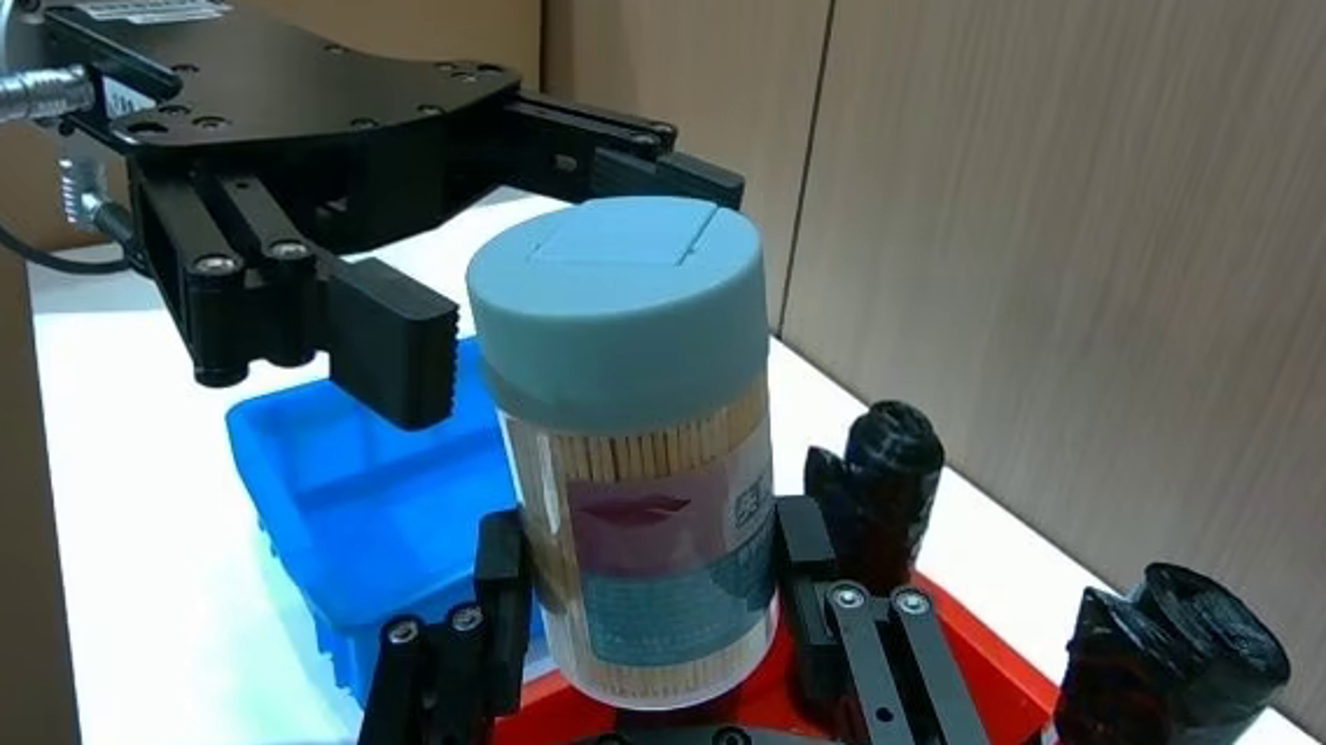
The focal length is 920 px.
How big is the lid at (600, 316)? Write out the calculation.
True size ≈ 4.2 cm
Endpoints: (477, 330), (765, 298)
Size in the image = √((765 − 477)² + (330 − 298)²) = 290 px
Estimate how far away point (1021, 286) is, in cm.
54.1
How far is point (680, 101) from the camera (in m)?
0.80
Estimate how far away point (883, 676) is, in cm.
12.4
